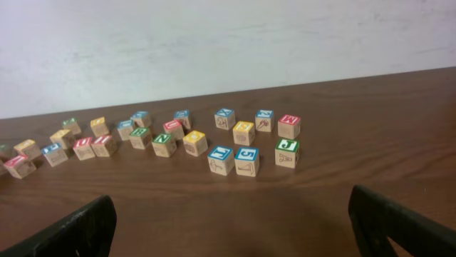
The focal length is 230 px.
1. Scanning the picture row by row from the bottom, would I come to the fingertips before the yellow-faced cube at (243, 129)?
yes
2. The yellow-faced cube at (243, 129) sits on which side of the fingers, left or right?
right
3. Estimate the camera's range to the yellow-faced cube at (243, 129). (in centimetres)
39.6 cm
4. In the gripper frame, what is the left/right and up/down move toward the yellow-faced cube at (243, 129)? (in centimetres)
right: 2.8 cm, down: 9.7 cm
